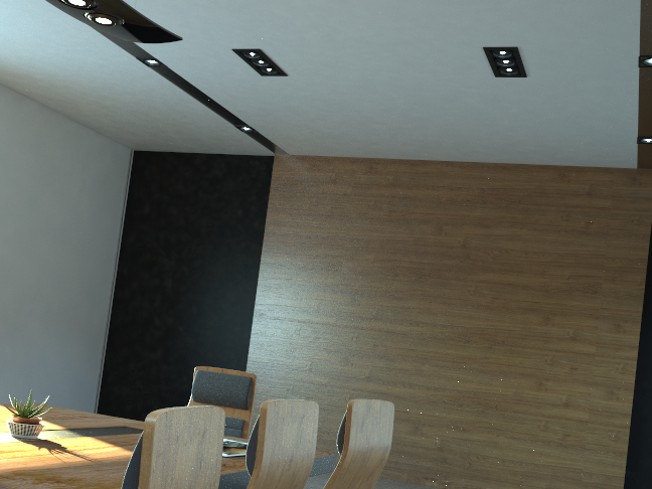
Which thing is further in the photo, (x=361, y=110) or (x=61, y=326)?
(x=61, y=326)

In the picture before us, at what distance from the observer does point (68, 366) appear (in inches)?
430

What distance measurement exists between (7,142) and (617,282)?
673 cm

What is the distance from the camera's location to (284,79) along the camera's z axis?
8178mm

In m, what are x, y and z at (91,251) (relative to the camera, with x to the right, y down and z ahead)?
(-2.98, 0.08, 11.23)

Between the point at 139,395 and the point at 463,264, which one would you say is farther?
the point at 139,395

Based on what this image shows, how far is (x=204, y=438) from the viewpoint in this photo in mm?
1677

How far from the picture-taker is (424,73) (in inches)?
298

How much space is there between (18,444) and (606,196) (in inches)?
312

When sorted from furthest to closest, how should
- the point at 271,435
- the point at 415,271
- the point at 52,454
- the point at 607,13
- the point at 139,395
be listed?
the point at 139,395
the point at 415,271
the point at 607,13
the point at 52,454
the point at 271,435

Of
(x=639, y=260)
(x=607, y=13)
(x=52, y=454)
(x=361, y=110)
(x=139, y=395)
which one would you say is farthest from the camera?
(x=139, y=395)

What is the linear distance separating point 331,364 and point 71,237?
353 cm

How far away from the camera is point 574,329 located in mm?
9690

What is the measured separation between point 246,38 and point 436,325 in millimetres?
4334

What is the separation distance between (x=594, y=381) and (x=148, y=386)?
17.9 ft

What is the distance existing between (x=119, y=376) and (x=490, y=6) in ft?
24.2

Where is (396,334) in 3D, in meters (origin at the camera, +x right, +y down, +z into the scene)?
(0.82, 1.04, 10.30)

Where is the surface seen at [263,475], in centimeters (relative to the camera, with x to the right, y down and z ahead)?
(-16, 59, 223)

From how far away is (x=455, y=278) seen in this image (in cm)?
1019

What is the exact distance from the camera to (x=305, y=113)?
9.17 meters

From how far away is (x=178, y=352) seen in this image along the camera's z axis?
444 inches

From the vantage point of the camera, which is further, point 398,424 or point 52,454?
point 398,424

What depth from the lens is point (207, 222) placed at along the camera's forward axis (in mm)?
11435
